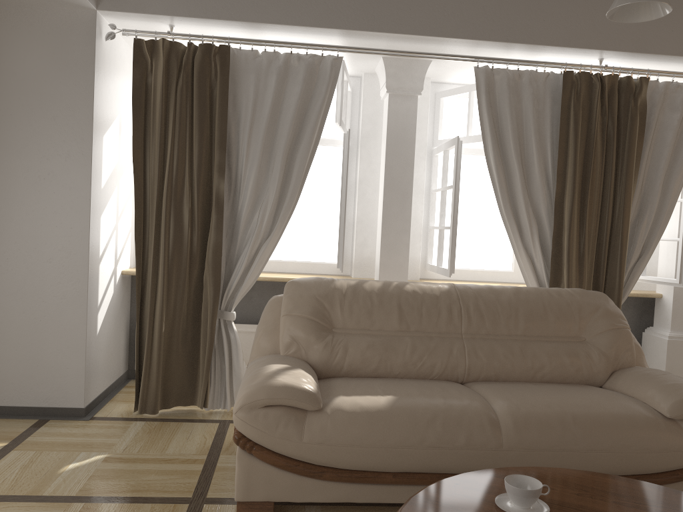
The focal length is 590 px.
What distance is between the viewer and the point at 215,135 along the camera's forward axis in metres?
3.52

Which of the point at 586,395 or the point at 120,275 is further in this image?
the point at 120,275

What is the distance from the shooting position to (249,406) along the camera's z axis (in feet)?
7.40

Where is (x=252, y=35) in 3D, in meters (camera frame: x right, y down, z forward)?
(-0.54, -1.34, 3.57)

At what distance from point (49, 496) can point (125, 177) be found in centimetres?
219

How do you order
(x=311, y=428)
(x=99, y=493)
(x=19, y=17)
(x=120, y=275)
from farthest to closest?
(x=120, y=275)
(x=19, y=17)
(x=99, y=493)
(x=311, y=428)

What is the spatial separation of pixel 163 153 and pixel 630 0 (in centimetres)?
262

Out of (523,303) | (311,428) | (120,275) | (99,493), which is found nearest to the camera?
(311,428)

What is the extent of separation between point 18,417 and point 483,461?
102 inches

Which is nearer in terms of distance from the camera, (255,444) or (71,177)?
(255,444)

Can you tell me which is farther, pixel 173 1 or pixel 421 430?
pixel 173 1

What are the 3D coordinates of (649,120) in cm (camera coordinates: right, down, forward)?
(195, -86, 375)

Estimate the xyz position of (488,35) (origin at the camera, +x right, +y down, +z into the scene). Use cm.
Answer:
(86, -130, 347)

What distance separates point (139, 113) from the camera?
135 inches

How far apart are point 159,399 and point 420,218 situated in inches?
86.6

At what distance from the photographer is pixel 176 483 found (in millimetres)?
2609

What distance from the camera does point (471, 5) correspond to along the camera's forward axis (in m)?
3.45

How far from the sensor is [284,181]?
3638 mm

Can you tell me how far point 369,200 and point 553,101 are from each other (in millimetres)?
1415

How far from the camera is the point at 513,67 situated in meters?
3.98

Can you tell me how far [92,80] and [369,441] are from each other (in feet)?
8.13

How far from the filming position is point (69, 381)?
3.37 meters

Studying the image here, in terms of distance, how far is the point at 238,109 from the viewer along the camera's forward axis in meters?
3.55
